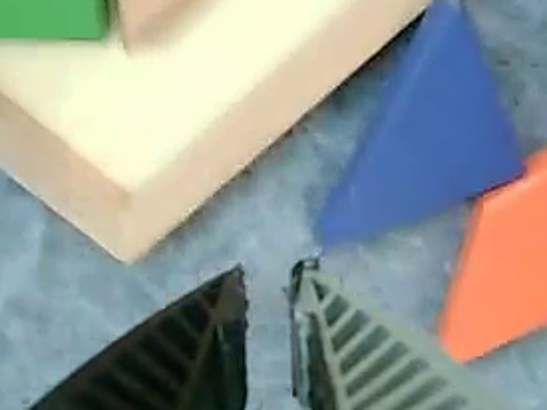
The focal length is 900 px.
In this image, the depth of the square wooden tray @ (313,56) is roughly 17.0 cm.
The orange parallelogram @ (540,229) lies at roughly 18.7 cm from the camera.
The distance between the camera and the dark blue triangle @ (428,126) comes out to 17.2 cm.
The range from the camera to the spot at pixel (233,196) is 19.6 cm.
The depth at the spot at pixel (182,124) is 18.4 cm.
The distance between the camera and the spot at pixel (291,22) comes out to 17.2 cm.
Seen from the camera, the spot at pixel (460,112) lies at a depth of 17.2 cm.
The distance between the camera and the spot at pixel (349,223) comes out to 18.5 cm.
